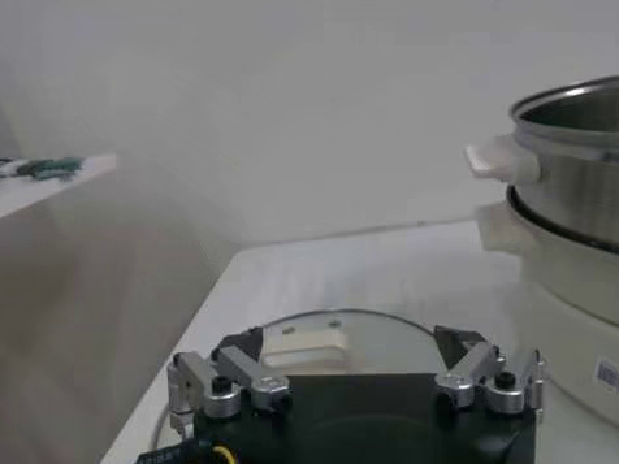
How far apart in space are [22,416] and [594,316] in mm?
1136

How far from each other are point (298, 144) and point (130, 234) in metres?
0.345

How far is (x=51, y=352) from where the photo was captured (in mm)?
892

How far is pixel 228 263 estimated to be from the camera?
773 millimetres

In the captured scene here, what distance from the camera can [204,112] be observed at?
68.0cm

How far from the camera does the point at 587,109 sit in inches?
15.77

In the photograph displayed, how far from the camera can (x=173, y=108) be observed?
2.242 feet

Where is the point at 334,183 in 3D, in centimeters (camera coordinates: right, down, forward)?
(4.2, -7.8, 69.8)

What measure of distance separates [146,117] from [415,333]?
53.4 centimetres

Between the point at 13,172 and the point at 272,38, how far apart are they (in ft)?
1.295

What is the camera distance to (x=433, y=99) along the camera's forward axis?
0.633 m

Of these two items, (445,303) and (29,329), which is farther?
(29,329)

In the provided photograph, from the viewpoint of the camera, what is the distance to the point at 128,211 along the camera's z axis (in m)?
0.756

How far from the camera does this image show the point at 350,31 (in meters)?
0.613

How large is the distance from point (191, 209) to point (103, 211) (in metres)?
0.160

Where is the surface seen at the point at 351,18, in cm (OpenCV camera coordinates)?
(6.1, -30.4, 60.7)

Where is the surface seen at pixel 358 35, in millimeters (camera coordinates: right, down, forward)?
(71, -283, 614)

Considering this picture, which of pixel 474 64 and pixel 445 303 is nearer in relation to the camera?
pixel 445 303

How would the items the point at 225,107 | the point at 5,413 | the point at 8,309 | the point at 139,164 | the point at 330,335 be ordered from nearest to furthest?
the point at 330,335 < the point at 225,107 < the point at 139,164 < the point at 8,309 < the point at 5,413

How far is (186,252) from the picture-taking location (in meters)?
0.774

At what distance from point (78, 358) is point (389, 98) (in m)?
0.791

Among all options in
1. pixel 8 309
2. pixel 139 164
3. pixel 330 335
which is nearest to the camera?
pixel 330 335
